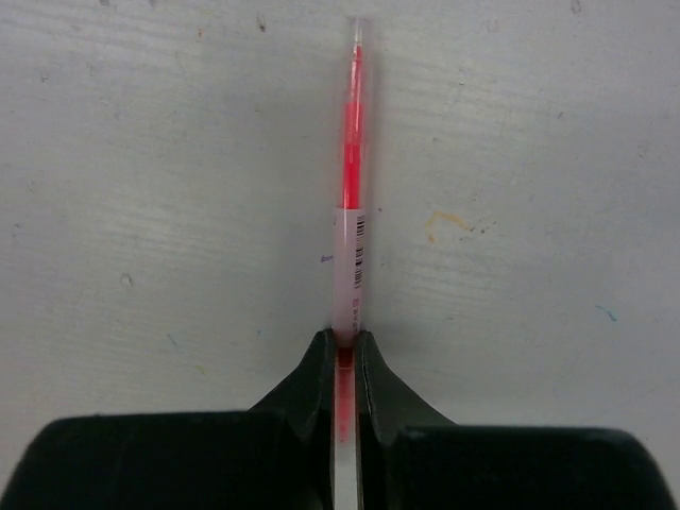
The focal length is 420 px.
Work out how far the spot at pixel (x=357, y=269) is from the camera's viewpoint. 140 millimeters
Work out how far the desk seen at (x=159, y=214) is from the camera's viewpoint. 135 millimeters
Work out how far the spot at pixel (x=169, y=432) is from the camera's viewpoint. 34 millimeters
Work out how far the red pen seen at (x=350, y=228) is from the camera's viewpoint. 134 millimeters
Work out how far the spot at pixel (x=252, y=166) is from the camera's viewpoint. 131 millimeters
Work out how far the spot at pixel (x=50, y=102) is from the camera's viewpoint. 124 millimeters
